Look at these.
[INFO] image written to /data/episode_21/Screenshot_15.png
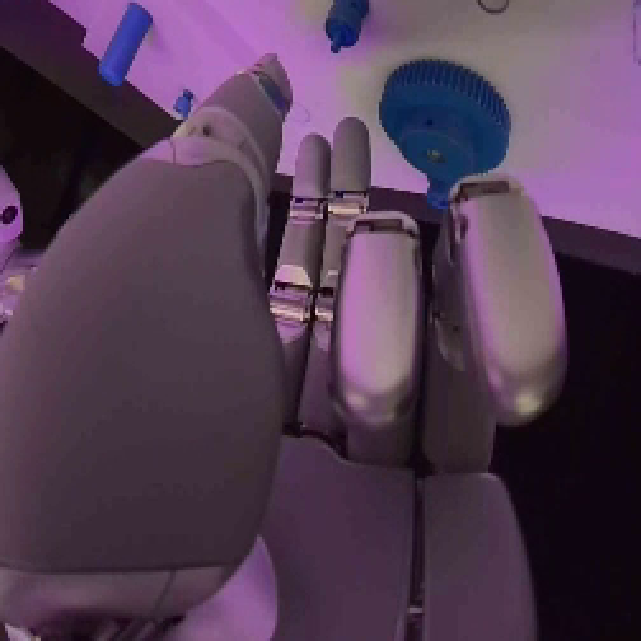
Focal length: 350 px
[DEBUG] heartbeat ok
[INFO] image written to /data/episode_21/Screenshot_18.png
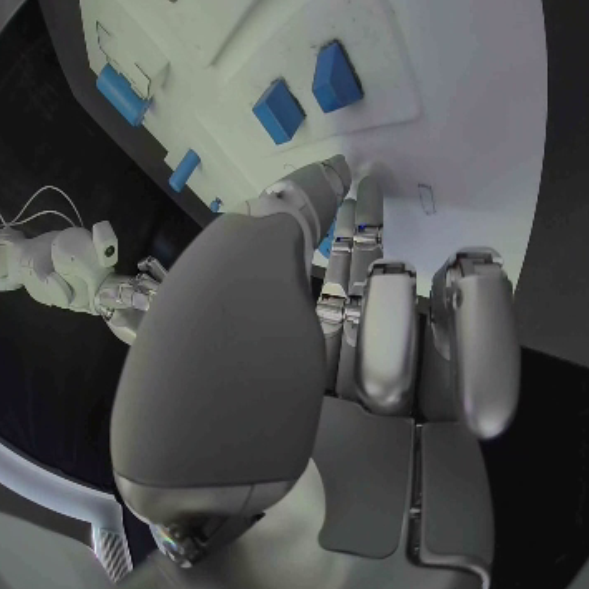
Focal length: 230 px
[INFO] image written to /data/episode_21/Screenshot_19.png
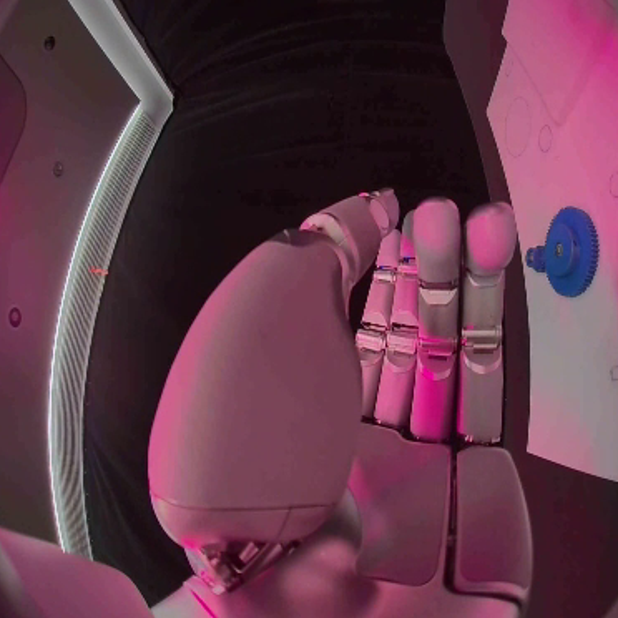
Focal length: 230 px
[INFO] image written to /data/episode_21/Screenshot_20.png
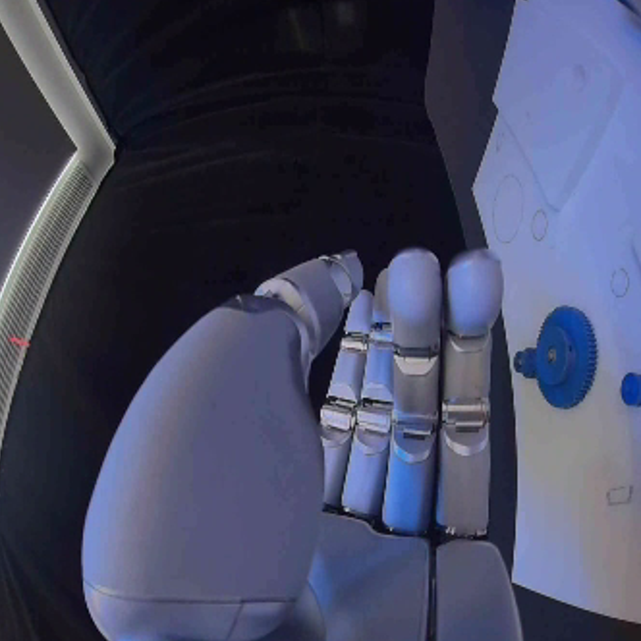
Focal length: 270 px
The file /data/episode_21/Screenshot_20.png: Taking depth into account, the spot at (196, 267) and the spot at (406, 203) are 742 millimeters apart.
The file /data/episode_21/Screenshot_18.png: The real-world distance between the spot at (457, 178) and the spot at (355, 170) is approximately 60 millimeters.
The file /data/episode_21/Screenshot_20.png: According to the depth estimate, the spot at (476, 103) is 303 millimeters from the camera.
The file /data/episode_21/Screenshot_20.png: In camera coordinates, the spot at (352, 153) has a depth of 953 millimeters.
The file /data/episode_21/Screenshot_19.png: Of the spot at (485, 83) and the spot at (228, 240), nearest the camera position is the spot at (485, 83).
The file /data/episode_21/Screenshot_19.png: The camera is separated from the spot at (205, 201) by 933 millimeters.
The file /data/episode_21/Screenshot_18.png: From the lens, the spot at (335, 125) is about 101 millimeters away.
